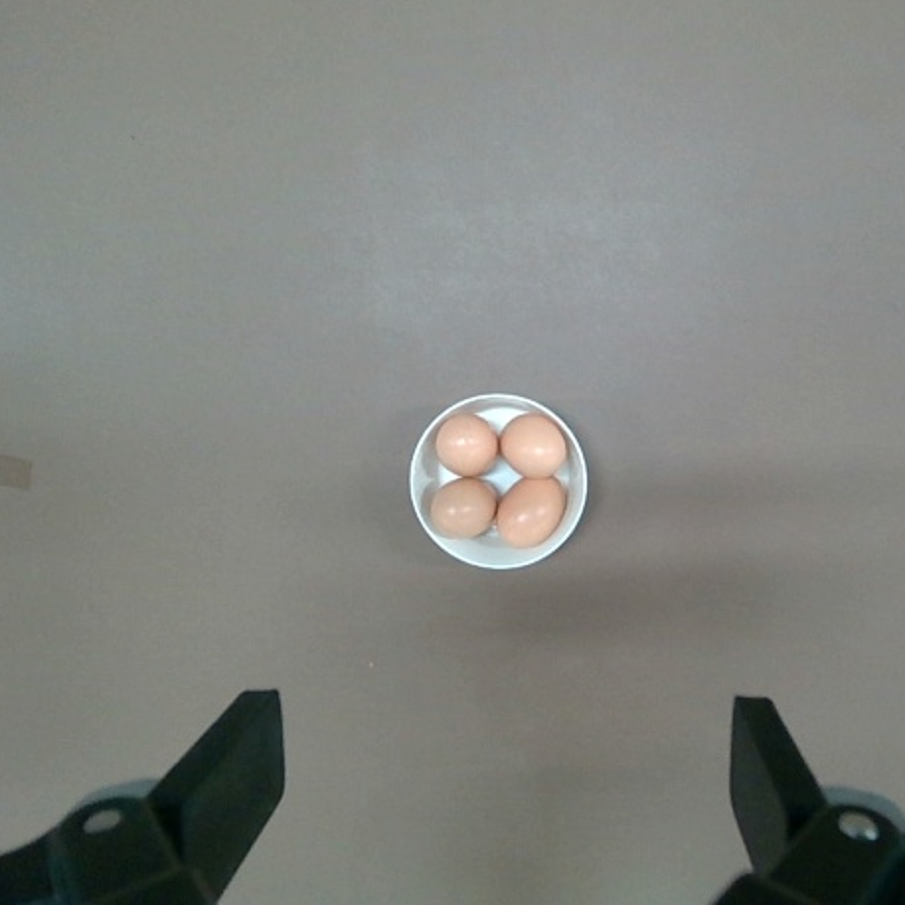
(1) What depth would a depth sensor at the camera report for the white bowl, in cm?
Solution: 53.4
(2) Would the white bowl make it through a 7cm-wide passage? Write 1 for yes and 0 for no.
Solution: 0
